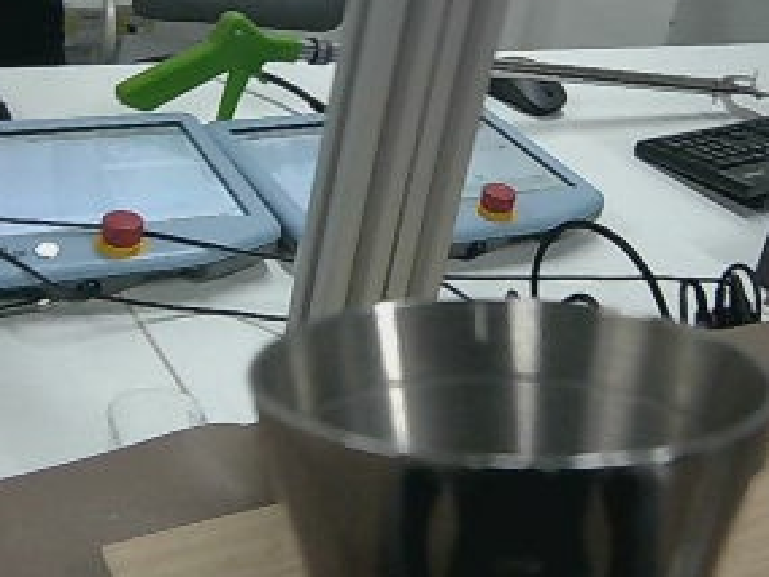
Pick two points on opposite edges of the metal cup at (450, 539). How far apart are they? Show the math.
Physical span ≈ 6.8 cm
Edges: (300, 539), (721, 539)
Apparent span = 721 - 300 = 421 px
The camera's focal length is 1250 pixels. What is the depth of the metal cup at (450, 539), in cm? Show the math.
Distance = focal length · physical span / apparent span = 1250 · 6.8 / 421 = 20.2 cm
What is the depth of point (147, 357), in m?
0.801
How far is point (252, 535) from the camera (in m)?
0.495
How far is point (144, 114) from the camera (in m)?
1.077
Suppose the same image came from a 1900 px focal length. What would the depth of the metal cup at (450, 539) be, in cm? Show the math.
Distance = focal length · physical span / apparent span = 1900 · 6.8 / 421 = 30.7 cm
